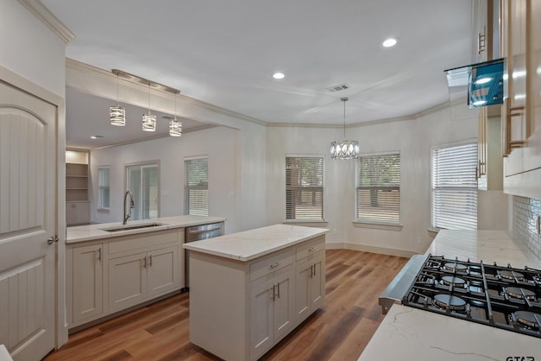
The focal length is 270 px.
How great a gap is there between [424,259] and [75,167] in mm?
10395

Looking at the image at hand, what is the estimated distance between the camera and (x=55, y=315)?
7.39 feet

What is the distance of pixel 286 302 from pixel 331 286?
1554mm

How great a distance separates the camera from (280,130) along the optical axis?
5.61m

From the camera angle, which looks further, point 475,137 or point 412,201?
point 412,201

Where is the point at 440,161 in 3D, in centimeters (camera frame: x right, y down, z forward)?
(281, -31, 445)

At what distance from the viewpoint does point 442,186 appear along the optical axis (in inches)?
174

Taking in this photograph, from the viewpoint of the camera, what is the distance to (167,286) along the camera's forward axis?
10.6 ft

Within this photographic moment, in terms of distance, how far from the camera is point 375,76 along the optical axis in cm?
323

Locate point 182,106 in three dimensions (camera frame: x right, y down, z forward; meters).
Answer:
(-1.30, -1.09, 3.98)

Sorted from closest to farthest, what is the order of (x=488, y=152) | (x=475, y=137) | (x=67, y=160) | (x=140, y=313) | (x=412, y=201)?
(x=488, y=152), (x=140, y=313), (x=475, y=137), (x=412, y=201), (x=67, y=160)

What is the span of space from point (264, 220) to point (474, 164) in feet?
11.8

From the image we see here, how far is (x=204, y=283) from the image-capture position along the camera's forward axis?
7.08 ft

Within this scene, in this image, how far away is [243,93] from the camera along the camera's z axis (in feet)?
12.7

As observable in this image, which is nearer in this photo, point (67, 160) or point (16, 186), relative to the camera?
point (16, 186)

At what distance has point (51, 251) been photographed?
221cm

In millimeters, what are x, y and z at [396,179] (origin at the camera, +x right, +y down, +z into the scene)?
(2426, -25, 5195)

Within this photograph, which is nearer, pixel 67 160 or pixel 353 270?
pixel 353 270

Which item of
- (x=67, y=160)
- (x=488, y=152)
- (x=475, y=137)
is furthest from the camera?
(x=67, y=160)

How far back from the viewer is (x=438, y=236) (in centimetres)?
256

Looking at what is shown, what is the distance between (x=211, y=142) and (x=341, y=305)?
12.7 ft

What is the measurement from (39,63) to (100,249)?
65.9 inches

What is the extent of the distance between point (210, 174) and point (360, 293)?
138 inches
